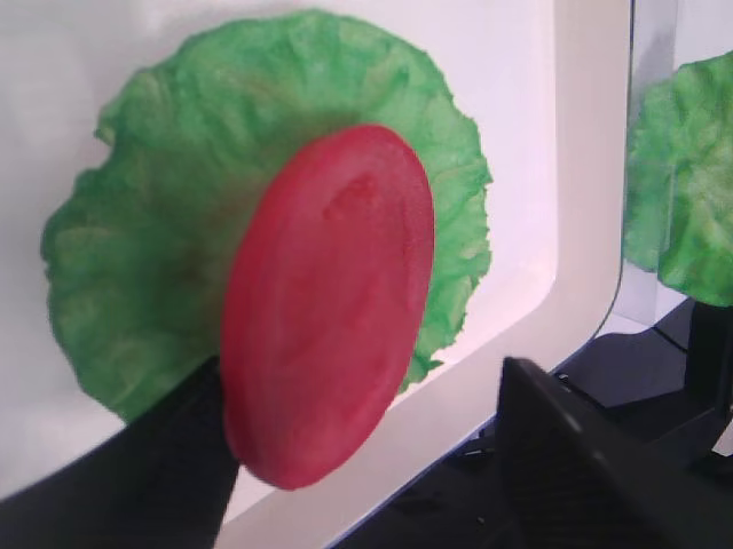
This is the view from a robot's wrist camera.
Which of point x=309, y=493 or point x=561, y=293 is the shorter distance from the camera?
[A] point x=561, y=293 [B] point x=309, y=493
B
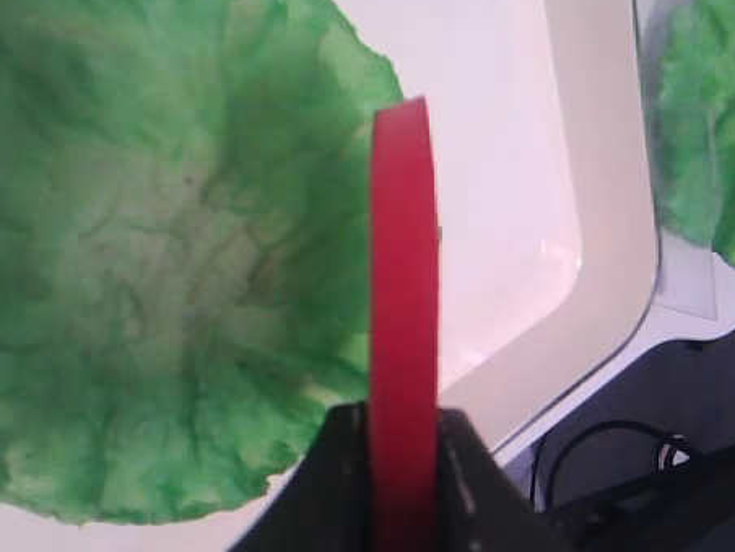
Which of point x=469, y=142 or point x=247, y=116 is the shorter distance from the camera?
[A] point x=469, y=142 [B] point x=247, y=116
B
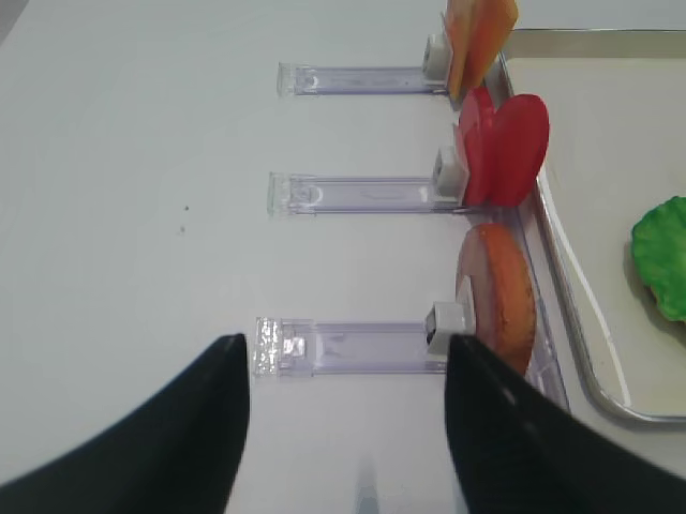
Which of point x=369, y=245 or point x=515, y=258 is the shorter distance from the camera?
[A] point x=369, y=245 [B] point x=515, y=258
B
